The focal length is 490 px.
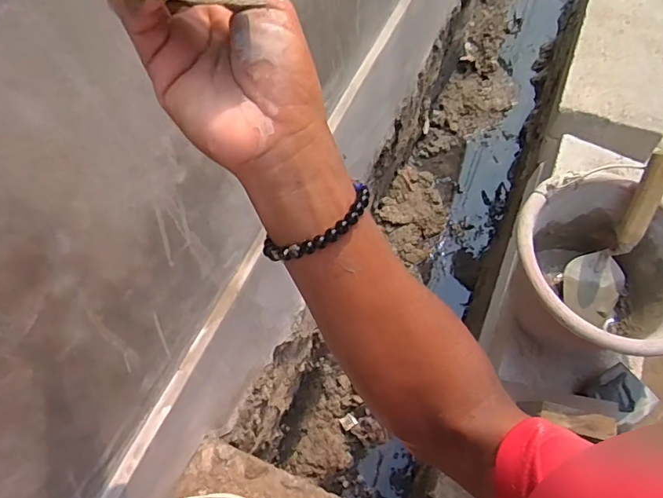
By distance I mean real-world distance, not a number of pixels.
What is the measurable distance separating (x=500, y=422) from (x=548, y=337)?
15.32 inches

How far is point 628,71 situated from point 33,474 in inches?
42.87

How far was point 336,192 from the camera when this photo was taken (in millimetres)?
269

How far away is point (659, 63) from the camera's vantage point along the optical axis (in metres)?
0.937

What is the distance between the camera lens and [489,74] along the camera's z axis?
1614mm

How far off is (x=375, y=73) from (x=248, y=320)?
1.493 ft

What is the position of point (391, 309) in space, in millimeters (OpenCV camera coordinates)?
(36, 37, 292)

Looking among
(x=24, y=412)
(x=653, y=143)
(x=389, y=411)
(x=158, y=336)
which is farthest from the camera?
(x=653, y=143)

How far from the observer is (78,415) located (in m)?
0.442

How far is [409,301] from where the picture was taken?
0.295 m

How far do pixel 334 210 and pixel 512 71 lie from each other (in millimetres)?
1589

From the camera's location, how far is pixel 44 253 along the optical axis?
359 mm

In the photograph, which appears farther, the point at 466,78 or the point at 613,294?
the point at 466,78

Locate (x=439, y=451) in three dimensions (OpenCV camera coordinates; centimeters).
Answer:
(7.5, 13.9, 32.3)

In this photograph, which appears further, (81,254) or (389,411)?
(81,254)

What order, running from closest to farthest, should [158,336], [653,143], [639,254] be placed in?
[158,336]
[639,254]
[653,143]

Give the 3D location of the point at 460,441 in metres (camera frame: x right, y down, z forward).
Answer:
(0.086, 0.129, 0.313)

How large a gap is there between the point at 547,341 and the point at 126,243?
21.01 inches

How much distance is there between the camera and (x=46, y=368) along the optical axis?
15.36 inches

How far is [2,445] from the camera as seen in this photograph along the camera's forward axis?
0.369m

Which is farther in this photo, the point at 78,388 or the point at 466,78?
the point at 466,78

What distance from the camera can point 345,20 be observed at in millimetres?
707

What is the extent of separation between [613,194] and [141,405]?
637mm
